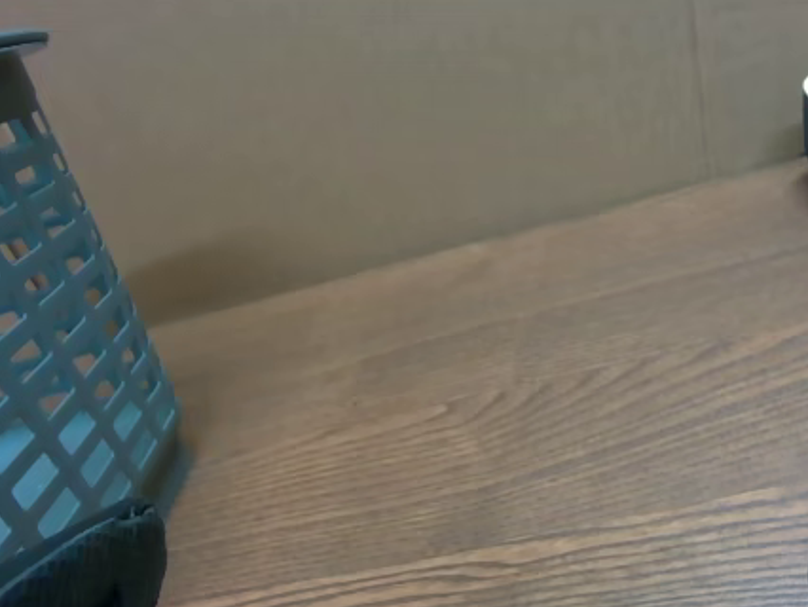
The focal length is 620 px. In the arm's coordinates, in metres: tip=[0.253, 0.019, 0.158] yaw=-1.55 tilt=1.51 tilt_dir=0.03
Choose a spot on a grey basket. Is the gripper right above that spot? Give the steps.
Grey basket: pixel (25, 408)
Where the gripper would land: below the image
Offset right in the image ≈ -0.234 m
Offset up in the image ≈ 0.162 m
Image right, in the arm's axes = (cos(yaw), sin(yaw)) = (cos(-1.55), sin(-1.55)) = (0.021, -1.000)
Image up, in the arm's axes = (-sin(yaw), cos(yaw)) = (1.000, 0.021)
Move = offset right × image right + offset up × image up = -0.234 × (0.021, -1.000) + 0.162 × (1.000, 0.021) = (0.157, 0.237) m
New position = tip + move = (0.253, 0.019) + (0.157, 0.237) = (0.410, 0.256) m
Distance to move = √(0.157² + 0.237²) = 0.284 m
Lined up (within 0.02 m)? 0.284 ≥ 0.02, so no
